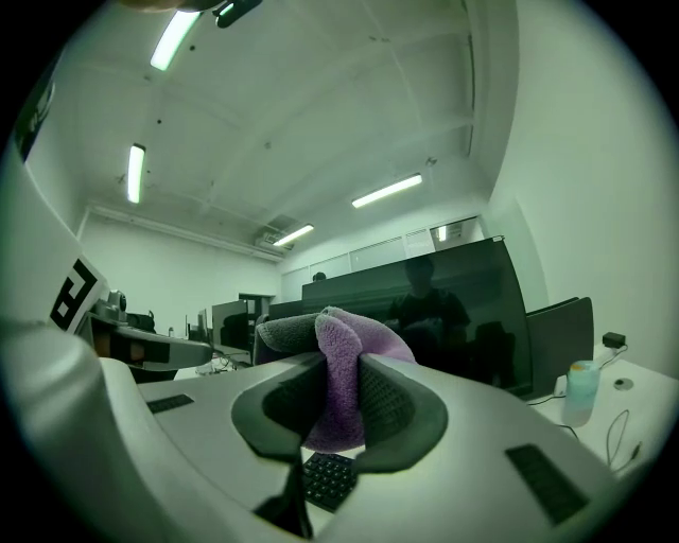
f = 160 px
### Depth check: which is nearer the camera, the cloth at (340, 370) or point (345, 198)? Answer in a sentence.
The cloth at (340, 370) sits closer.

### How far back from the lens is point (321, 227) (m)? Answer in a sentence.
I'd say 4.20 m.

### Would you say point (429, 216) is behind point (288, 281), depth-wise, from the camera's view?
no

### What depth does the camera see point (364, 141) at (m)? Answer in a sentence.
The camera is 2.29 m from point (364, 141).

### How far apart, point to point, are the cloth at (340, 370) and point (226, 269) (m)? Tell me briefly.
4.79 m

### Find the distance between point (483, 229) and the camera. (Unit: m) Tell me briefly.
2.30 m.

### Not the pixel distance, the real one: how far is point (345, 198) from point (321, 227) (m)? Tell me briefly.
About 0.97 m, straight-line.

